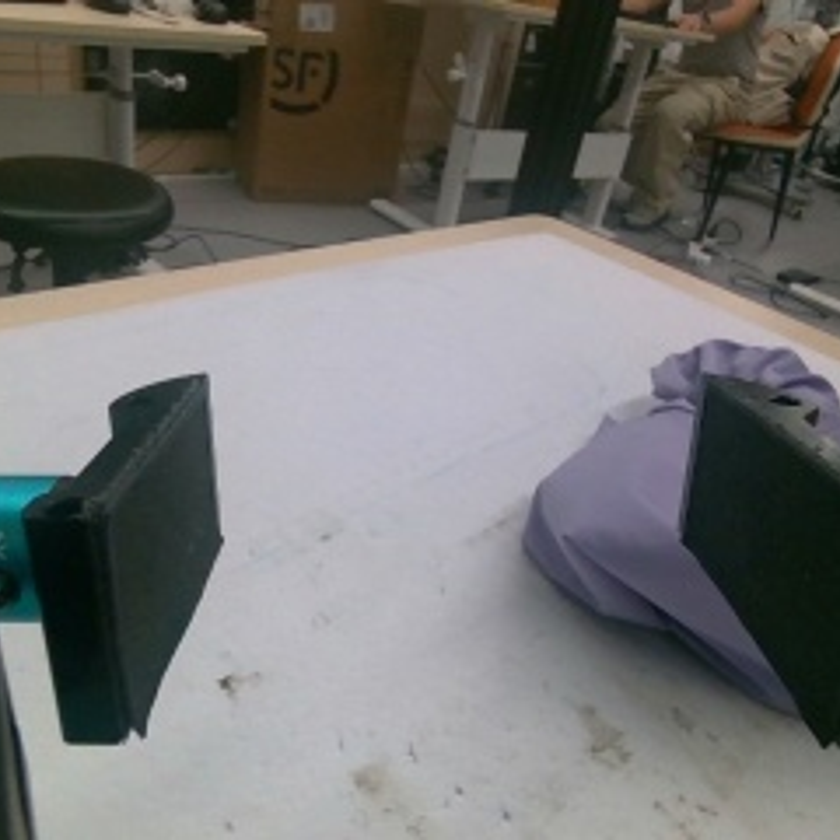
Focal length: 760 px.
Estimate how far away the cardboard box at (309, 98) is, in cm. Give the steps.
Real size ≈ 54.2 cm
Opposite edges: (244, 93), (404, 107)
Size in the image = √((404 - 244)² + (107 - 93)²) = 161 px
Distance from the camera = focal length · real size / size in the image = 760 · 54.2 / 161 = 255.9 cm
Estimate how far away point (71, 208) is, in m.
1.076
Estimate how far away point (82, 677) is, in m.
0.075
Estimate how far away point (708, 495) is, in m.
0.106
